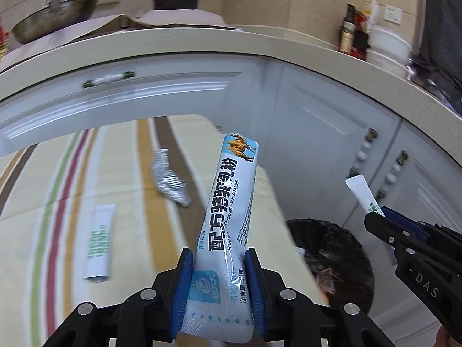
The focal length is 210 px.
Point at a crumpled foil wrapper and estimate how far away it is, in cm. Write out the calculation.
Location: (167, 180)
Endpoints: (156, 187), (177, 175)
Apparent span = √((177 - 156)² + (187 - 175)²) = 24 px
True span ≈ 2.7 cm
Depth = focal length × true span / apparent span = 210 × 2.7 / 24 = 23.6 cm
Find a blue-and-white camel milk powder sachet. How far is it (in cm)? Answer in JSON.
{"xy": [231, 221], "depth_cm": 11.7}
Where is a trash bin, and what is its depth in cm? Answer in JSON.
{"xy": [339, 255], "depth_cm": 43.9}
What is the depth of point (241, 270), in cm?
10.3
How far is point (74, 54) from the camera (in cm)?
27.1
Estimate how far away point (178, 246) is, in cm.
18.1
